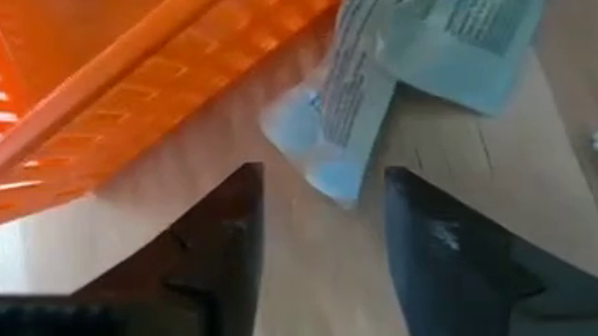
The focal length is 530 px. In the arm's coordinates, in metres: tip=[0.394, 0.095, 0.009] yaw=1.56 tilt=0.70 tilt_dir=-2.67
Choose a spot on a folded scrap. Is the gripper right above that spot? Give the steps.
Folded scrap: pixel (353, 90)
Spot straight below the gripper: (334, 195)
Gap right in the picture ≈ 0.006 m
Gap up in the picture ≈ 0.022 m
Picture right, in the arm's axes = (cos(yaw), sin(yaw)) = (cos(1.56), sin(1.56)) = (0.011, 1.000)
Picture up, in the arm's axes = (-sin(yaw), cos(yaw)) = (-1.000, 0.011)
Move = gap right * picture right + gap up * picture up = 0.006 * (0.011, 1.000) + 0.022 * (-1.000, 0.011) = (-0.022, 0.006) m
Goal = tip + move = (0.394, 0.095) + (-0.022, 0.006) = (0.372, 0.101) m
Length of the move = sqrt((-0.022)^2 + 0.006^2) = 0.023 m
Lined up (within 0.02 m)? 0.023 >= 0.02, so no
